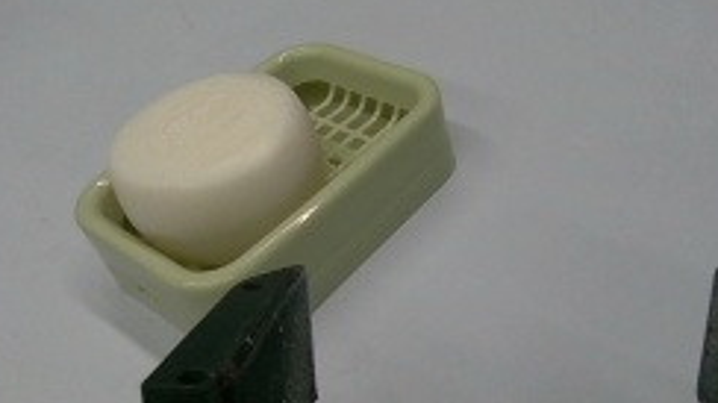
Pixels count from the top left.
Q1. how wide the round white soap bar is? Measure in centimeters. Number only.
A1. 6

